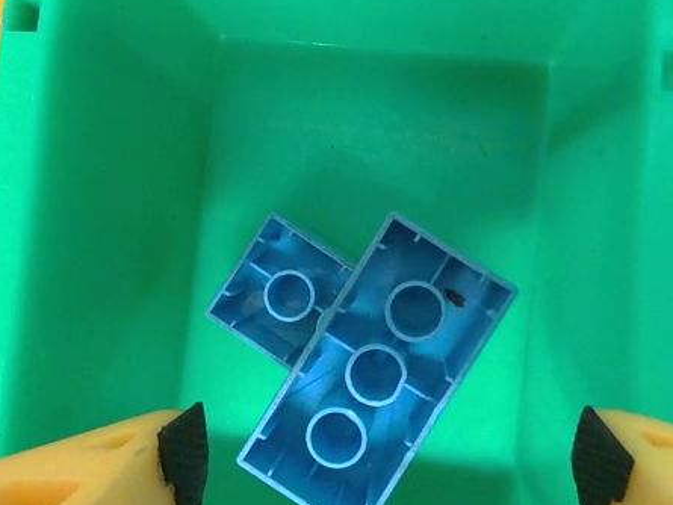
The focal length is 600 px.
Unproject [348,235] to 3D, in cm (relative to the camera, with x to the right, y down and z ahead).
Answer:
(0.4, -0.5, 17.4)

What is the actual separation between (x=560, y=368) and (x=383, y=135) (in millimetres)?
81

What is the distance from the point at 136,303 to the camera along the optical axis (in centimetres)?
14.6

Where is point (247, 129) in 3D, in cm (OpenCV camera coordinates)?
(-2.6, -3.7, 17.7)

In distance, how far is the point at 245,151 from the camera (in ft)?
0.581

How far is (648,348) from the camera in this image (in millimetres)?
91

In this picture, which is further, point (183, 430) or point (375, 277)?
point (375, 277)

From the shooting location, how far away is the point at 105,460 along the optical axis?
0.077 m

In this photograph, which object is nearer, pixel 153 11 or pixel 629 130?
pixel 629 130

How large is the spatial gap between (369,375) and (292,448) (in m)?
0.026

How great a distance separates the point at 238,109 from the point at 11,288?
0.296ft

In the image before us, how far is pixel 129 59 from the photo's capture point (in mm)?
129

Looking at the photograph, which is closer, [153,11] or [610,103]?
[610,103]

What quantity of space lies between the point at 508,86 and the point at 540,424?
93 mm

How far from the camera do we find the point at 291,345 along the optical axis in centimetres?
15.8

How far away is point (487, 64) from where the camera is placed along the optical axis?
16.7cm

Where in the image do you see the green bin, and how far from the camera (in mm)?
(129, 148), 134 mm

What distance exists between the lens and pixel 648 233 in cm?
9.1
